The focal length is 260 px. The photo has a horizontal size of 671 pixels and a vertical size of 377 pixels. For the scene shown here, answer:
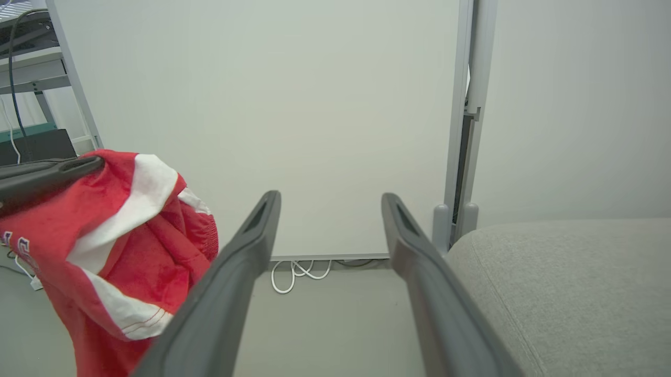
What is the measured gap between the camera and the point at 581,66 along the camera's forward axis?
0.550 metres

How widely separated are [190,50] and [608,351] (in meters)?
0.851

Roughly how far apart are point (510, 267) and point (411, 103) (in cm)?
42.3

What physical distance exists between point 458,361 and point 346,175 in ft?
2.141

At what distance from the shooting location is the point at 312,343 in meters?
0.624

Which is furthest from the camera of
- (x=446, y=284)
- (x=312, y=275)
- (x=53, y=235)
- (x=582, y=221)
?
(x=312, y=275)

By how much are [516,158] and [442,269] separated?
28.94 inches

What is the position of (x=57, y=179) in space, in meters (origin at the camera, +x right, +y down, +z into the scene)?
(-0.198, -0.006, 0.175)

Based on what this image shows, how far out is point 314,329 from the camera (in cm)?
66.2

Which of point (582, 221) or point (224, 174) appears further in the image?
point (224, 174)

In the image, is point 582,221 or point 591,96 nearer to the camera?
point 582,221

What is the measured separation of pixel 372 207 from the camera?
73.4cm

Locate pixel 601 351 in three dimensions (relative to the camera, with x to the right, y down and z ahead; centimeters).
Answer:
(23.9, 14.6, 20.9)

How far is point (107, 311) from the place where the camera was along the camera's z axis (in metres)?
0.157

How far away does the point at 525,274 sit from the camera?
0.313 m

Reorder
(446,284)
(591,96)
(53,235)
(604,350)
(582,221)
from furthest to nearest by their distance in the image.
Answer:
(591,96)
(582,221)
(604,350)
(53,235)
(446,284)

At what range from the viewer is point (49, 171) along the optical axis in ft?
0.577

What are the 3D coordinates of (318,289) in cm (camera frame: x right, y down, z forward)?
(-4.4, 31.5, 78.6)

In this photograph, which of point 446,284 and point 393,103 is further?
point 393,103

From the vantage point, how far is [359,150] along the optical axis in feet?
2.202

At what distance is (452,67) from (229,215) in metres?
0.721

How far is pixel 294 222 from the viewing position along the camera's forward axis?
77.2 centimetres

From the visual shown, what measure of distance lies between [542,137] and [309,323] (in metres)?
0.767
